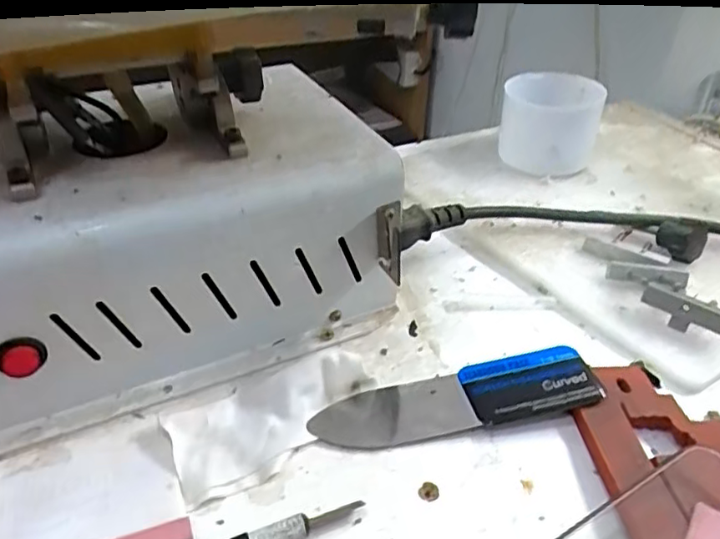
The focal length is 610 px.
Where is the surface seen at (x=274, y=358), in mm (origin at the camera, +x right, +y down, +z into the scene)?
(-39, 40, 277)

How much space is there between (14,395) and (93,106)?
0.13m

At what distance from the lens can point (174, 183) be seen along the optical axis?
233mm

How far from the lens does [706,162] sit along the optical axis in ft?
1.45

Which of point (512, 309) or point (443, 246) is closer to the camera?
point (512, 309)

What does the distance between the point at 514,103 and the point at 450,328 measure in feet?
0.59

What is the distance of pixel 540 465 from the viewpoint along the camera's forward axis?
234 mm

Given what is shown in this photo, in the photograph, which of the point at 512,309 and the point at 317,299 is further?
the point at 512,309

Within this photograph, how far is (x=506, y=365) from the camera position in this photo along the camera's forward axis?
10.54 inches

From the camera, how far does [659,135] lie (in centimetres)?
47.8

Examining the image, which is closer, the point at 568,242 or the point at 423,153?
the point at 568,242

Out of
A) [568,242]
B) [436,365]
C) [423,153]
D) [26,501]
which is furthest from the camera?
[423,153]

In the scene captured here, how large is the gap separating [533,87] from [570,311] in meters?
0.17

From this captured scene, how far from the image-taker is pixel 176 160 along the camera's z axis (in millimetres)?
252

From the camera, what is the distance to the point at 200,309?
0.26 metres

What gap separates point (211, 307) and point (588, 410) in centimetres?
16.1

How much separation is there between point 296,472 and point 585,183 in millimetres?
273

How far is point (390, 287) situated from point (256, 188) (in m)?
0.09

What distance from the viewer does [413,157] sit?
1.426 feet

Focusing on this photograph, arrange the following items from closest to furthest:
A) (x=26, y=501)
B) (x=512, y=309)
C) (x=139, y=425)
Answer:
(x=26, y=501) < (x=139, y=425) < (x=512, y=309)

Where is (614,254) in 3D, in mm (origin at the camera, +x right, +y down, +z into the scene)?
(135, -8, 325)

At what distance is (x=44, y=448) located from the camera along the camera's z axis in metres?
0.24

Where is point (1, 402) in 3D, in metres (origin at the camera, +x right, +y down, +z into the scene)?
(-0.138, 0.051, 0.236)
